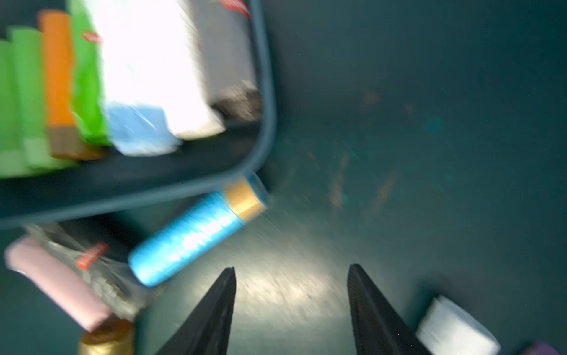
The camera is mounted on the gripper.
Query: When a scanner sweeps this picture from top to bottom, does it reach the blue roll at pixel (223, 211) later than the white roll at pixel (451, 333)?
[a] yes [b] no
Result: b
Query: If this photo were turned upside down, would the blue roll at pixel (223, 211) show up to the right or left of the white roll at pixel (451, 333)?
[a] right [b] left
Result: a
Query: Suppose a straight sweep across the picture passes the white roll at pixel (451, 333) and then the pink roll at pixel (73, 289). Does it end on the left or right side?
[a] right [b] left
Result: b
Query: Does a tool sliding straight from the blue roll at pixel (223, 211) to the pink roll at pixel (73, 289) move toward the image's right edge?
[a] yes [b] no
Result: b
